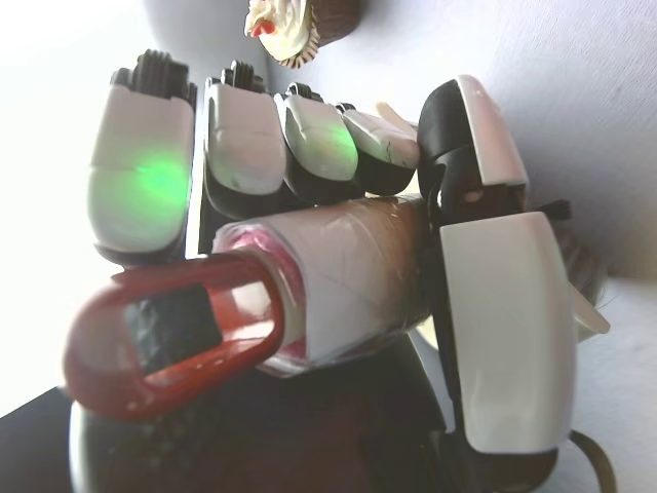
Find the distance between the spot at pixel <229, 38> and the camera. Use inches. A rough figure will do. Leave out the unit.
12
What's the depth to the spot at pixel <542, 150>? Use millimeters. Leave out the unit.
187
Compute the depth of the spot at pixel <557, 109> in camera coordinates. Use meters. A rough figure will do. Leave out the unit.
0.17
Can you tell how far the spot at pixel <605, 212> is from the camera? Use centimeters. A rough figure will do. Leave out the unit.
18
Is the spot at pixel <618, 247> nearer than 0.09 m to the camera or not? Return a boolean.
false
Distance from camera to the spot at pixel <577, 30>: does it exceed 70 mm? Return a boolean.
true
